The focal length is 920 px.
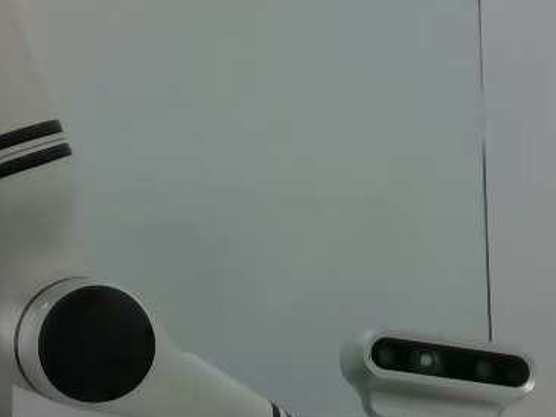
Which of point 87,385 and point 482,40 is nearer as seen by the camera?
point 87,385

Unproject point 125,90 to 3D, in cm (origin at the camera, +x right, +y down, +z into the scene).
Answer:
(-13.0, -10.0, 79.7)

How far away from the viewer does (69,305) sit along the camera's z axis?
1.593 ft

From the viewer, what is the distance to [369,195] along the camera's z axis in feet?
2.583

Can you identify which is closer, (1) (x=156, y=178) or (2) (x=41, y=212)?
(2) (x=41, y=212)

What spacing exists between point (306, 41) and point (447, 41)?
0.121 m

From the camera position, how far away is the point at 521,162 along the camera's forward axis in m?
0.786

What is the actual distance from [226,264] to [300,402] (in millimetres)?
132

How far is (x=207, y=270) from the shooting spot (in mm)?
778

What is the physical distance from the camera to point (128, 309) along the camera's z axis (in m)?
0.495

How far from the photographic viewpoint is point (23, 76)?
50.7 centimetres

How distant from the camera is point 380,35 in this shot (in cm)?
80.4

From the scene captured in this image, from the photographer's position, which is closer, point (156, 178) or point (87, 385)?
point (87, 385)

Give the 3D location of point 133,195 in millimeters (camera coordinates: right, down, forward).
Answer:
(-122, -11, 785)

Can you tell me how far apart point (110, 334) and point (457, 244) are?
1.237 ft

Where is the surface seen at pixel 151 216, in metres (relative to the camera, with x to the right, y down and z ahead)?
(-0.107, 0.007, 0.783)

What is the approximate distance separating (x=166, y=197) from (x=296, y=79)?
0.150m

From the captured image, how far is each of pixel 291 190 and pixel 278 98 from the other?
81 millimetres

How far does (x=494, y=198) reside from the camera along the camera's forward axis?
782 millimetres

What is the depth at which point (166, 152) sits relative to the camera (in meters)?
0.791

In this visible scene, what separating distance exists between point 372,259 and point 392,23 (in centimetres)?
20.5
